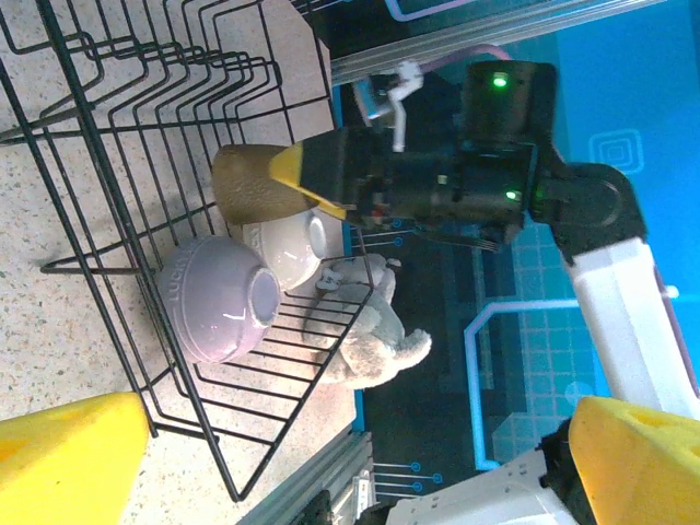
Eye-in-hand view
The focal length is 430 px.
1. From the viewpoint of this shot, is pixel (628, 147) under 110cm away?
Yes
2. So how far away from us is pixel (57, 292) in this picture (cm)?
Maybe 28.6cm.
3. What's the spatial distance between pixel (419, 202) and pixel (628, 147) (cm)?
My estimate is 56.6cm.
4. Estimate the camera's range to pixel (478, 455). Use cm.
I'd estimate 75.9cm.
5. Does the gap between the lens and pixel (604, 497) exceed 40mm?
Yes
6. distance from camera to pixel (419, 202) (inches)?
12.9in, roughly.
